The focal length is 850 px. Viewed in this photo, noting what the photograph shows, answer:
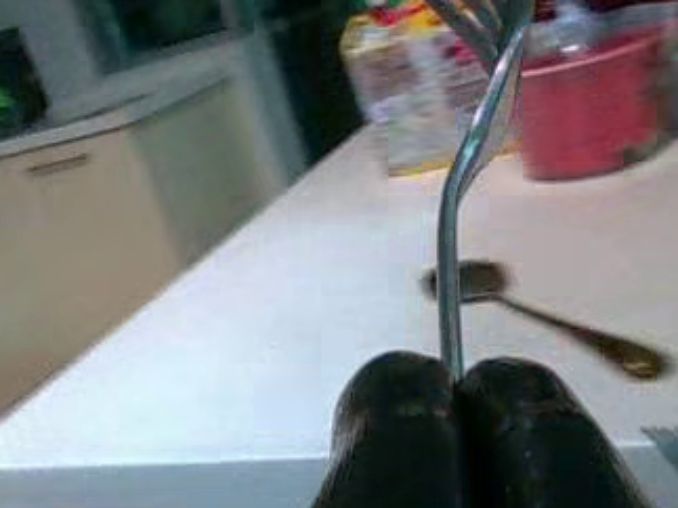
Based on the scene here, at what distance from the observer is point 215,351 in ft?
1.584

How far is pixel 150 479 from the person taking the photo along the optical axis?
377mm

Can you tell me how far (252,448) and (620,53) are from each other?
1.140 feet

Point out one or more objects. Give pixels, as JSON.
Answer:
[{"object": "fork", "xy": [509, 40]}]

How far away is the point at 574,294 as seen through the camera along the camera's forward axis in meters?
0.409

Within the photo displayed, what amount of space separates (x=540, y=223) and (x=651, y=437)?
250 mm

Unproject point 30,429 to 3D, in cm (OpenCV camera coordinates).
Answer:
(-16.4, 9.4, 45.8)

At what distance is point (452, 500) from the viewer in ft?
0.218

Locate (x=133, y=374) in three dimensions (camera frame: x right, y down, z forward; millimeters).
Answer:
(-116, 69, 486)

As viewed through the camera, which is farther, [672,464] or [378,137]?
[378,137]

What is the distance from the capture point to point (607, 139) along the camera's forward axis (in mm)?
561

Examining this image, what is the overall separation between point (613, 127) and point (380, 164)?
276mm

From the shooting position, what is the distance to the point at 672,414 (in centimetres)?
29.4

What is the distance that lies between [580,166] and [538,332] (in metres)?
0.224

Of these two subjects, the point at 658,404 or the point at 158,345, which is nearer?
the point at 658,404

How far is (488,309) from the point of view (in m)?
0.422

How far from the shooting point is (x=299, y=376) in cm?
41.5
